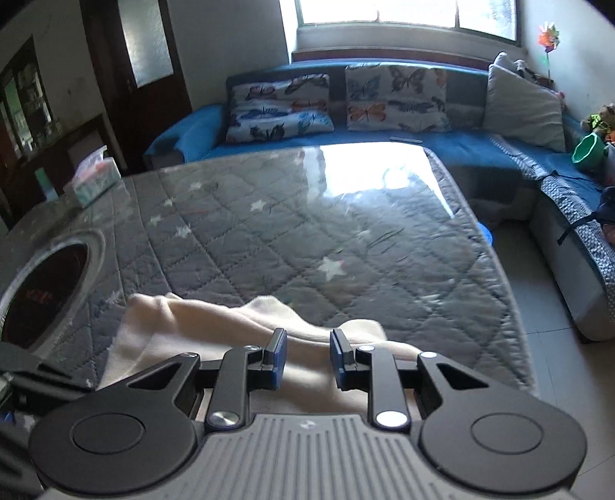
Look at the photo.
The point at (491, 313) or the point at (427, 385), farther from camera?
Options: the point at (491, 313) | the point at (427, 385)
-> the point at (491, 313)
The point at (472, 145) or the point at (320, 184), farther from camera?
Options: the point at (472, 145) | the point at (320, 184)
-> the point at (472, 145)
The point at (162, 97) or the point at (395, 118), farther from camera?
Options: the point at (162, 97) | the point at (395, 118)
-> the point at (162, 97)
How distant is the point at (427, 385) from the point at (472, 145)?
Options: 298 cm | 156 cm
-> 156 cm
